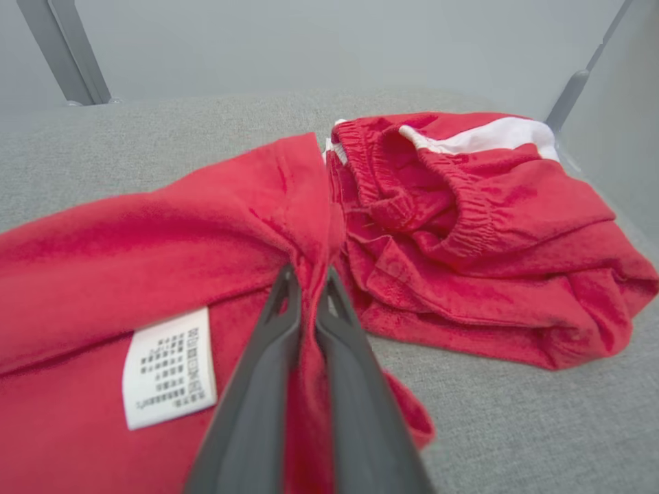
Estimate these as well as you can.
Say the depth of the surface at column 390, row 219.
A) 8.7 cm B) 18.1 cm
B

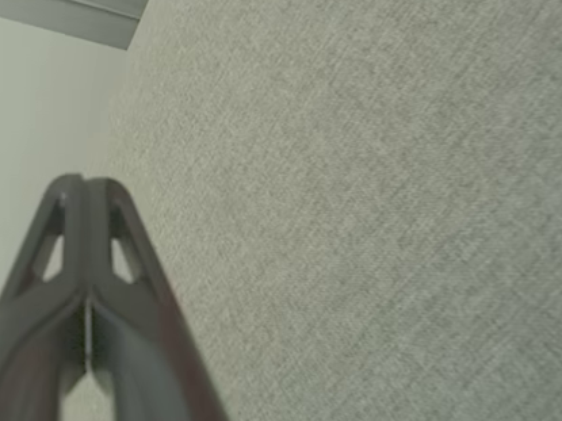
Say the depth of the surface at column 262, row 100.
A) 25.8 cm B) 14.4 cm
A

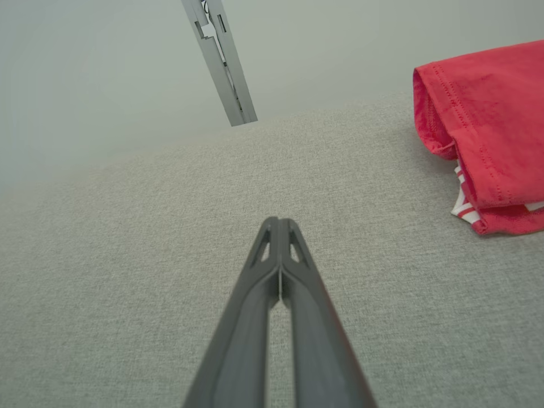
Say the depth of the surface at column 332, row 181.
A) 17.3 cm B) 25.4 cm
B

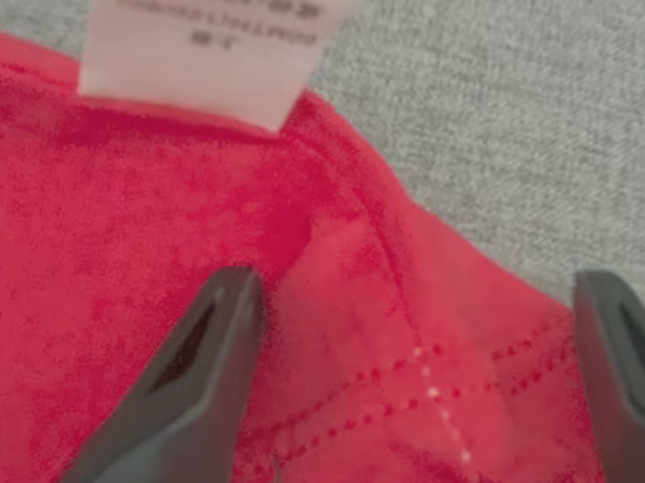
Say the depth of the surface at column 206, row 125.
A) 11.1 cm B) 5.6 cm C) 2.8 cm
A

